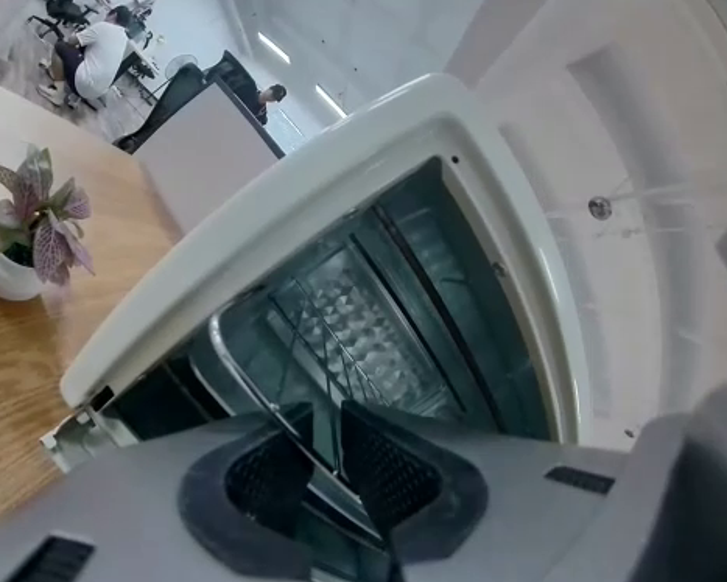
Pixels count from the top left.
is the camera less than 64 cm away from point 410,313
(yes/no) yes
